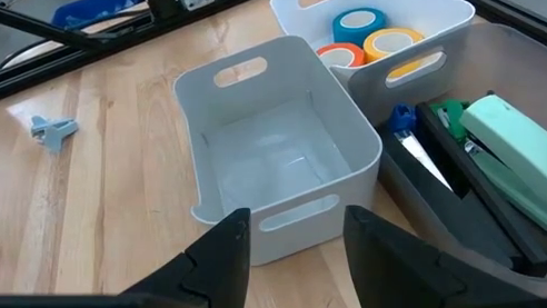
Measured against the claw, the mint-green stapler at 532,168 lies right.
